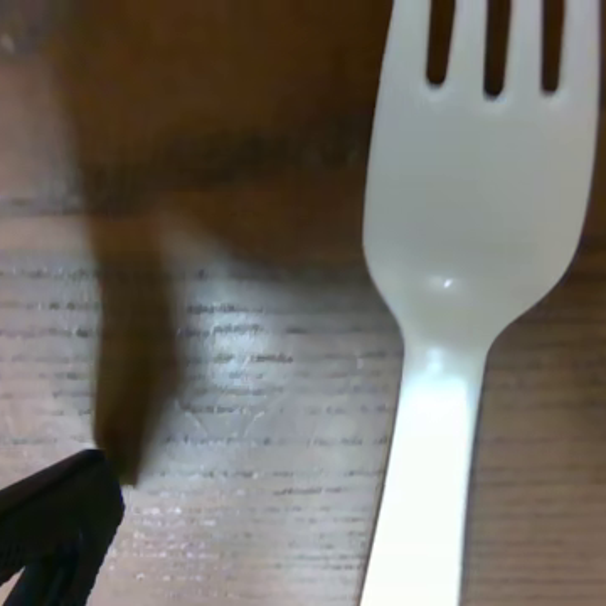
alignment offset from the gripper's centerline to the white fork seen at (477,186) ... 1 inch to the right, 2 inches up
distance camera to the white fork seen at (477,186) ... 3 inches
